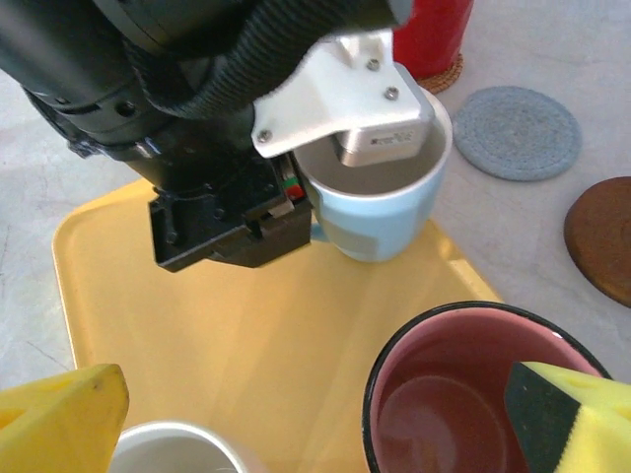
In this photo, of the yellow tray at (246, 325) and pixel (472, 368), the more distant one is the yellow tray at (246, 325).
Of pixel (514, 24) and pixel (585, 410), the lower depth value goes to pixel (585, 410).
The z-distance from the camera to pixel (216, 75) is 8.8 centimeters.
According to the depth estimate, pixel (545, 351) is 14.4 centimeters from the camera.
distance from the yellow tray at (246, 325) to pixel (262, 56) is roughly 22.2 centimeters
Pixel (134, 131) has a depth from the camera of 12.5 centimeters.
